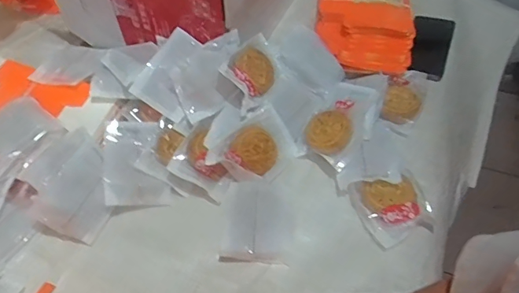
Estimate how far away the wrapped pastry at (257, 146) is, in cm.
64.3
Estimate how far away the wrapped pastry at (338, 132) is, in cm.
67.0
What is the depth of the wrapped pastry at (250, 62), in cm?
67.9
